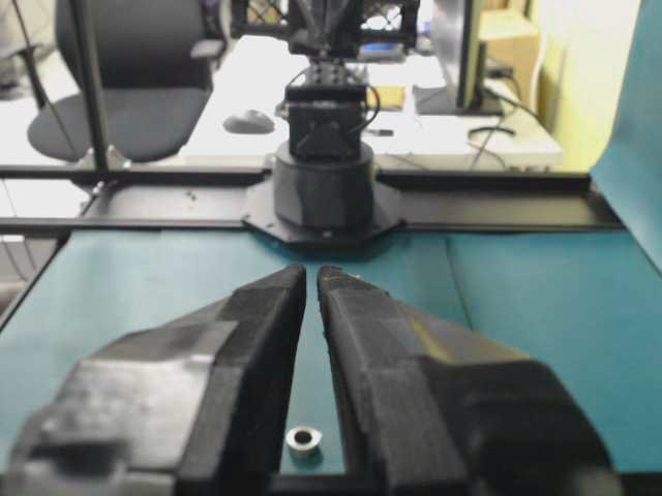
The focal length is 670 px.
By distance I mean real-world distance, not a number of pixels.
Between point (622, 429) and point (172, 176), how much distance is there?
1.963ft

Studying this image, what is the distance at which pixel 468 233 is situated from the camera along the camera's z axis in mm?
753

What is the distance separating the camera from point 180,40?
1.872 metres

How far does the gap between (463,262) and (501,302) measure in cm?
7.4

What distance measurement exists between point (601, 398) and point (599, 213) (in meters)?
0.351

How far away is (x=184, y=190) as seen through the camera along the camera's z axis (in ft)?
2.774

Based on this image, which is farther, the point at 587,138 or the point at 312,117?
the point at 587,138

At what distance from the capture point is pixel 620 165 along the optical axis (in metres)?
0.774

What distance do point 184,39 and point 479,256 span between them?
1425mm

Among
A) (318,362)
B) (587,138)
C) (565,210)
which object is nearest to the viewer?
(318,362)

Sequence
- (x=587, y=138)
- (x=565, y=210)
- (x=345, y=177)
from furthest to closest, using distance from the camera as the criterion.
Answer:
(x=587, y=138) > (x=565, y=210) > (x=345, y=177)

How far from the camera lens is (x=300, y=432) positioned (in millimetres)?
494

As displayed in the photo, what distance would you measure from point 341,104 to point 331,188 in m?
0.092

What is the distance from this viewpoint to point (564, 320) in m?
0.617

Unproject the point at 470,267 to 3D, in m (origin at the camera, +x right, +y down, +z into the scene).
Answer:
(0.148, 0.010, 0.693)

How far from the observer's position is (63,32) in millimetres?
1792

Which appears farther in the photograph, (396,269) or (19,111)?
(19,111)

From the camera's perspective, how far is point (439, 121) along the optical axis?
120.1 cm

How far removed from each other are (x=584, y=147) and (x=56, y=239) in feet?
4.921

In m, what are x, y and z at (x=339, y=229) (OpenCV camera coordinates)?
(0.014, -0.030, 0.715)

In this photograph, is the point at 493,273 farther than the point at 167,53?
No

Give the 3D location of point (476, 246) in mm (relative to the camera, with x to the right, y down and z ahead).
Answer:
(162, -12, 730)

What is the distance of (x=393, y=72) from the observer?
1448 mm
